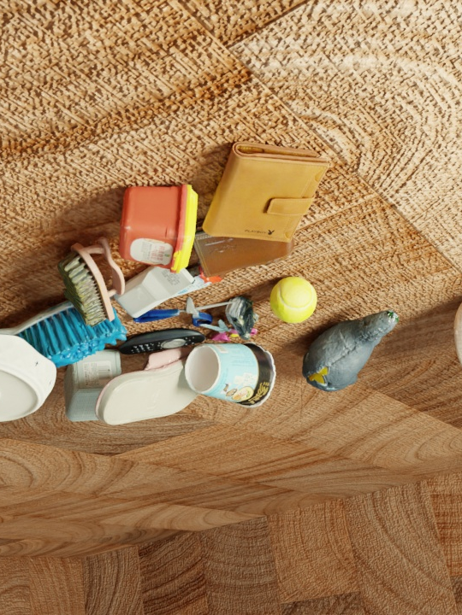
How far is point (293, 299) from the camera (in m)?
1.07
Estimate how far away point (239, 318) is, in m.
1.15
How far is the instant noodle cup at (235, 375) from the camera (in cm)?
126.4
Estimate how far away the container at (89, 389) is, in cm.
129.1
